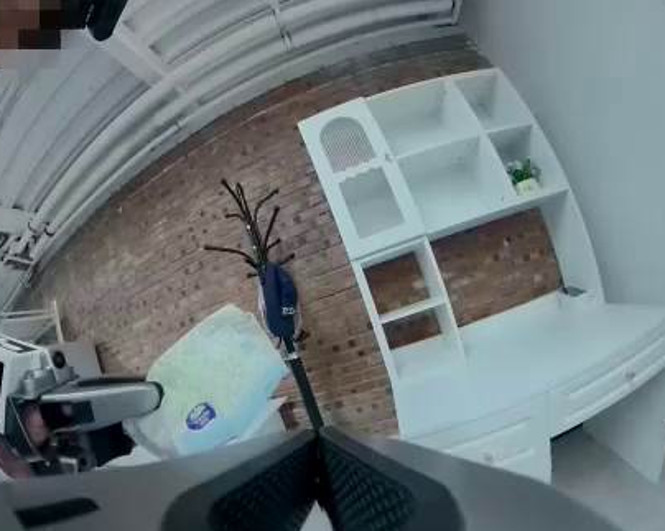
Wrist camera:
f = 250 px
**How far is it from the surface at (270,323) over to the surface at (390,125)?
A: 117 cm
B: 14 cm
C: 57 cm
D: 28 cm**
A

**depth from camera for the surface at (270,323)
A: 133 cm
B: 92 cm
C: 191 cm**
B

**Work out how far the surface at (302,203) is from the camera's viewpoint.
A: 139 cm
B: 77 cm**
A

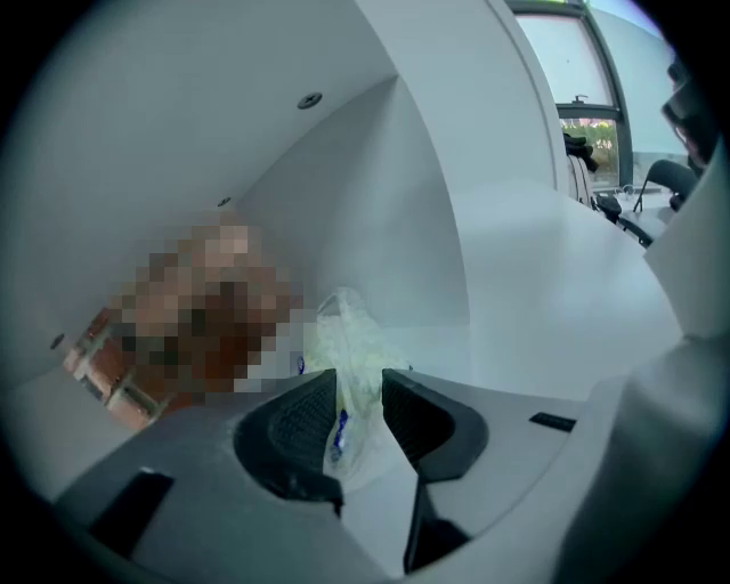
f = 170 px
**depth from camera for the surface at (397,408)
A: 4 cm
B: 1 cm
C: 2 cm
D: 9 cm**
D

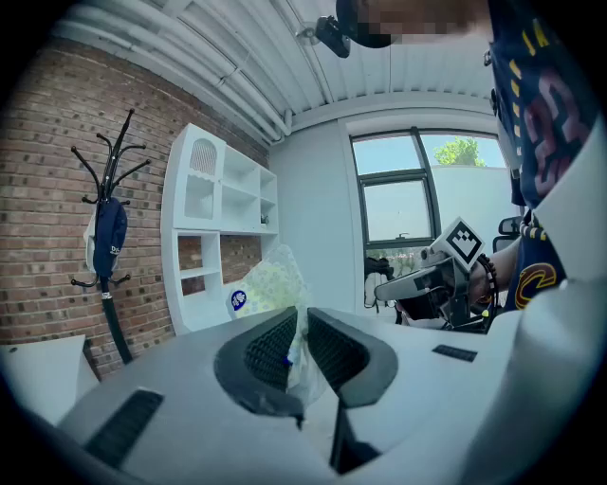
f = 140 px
**depth from camera for the surface at (365,242)
A: 305 cm
B: 166 cm**
B

